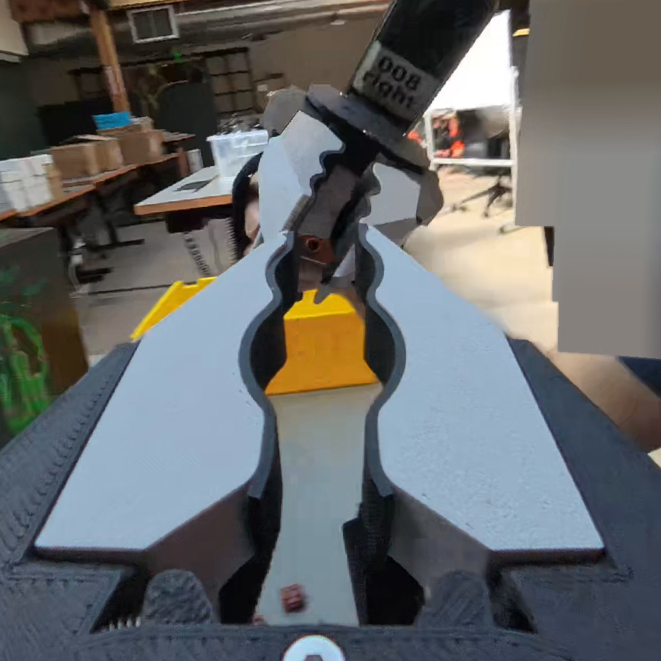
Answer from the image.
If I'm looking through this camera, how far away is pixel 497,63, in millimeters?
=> 3725
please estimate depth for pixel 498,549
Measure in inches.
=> 2.6
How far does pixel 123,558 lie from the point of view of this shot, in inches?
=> 2.6
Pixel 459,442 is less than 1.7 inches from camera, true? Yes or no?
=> No.
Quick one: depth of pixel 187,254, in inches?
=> 182.8
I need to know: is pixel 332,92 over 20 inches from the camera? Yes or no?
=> No.
